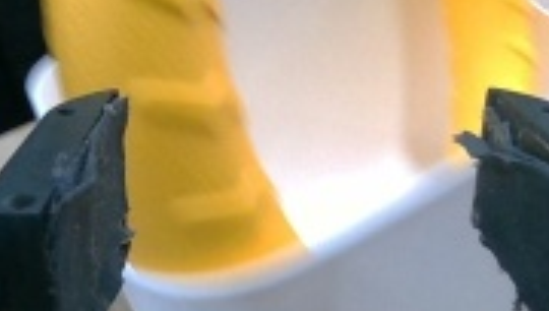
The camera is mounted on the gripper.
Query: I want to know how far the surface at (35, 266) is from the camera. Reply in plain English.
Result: From the viewpoint of this photo, the surface at (35, 266) is 72 mm away.
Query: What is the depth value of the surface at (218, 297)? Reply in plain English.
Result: Judging by eye, the surface at (218, 297) is 164 mm from the camera.
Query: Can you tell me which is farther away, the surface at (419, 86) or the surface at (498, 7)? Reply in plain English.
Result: In this photo, of the surface at (419, 86) and the surface at (498, 7), the more distant one is the surface at (419, 86).
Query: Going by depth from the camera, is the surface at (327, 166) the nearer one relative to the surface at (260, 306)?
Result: no
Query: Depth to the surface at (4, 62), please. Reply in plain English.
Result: The z-distance from the camera to the surface at (4, 62) is 1258 mm.
